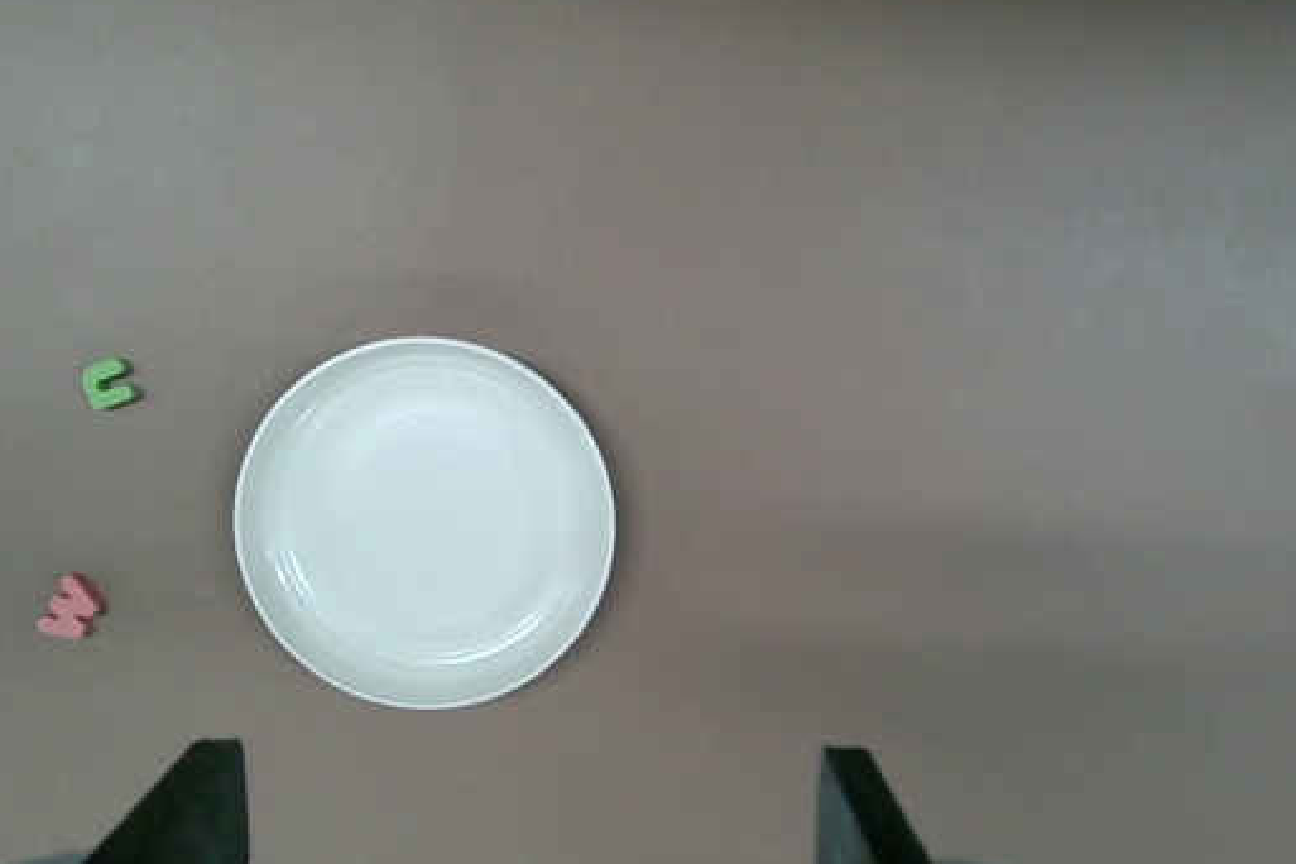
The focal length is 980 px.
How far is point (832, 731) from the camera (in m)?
0.55
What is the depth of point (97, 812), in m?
0.55
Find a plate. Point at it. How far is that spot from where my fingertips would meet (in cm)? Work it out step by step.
Where the fingertips would meet: pixel (540, 769), depth ≈ 16.4 cm
Plate: pixel (423, 504), depth ≈ 52.9 cm
Forward = object depth - fingertip depth = 52.9 - 16.4 = 36.5 cm
Right of the fingertips ≈ -8.7 cm
Down from the fingertips ≈ -1.1 cm
Straight-line distance = √(forward² + right² + down²) = √(36.5² + (-8.7)² + (-1.1)²) = 37.5 cm
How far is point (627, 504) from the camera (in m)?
0.54
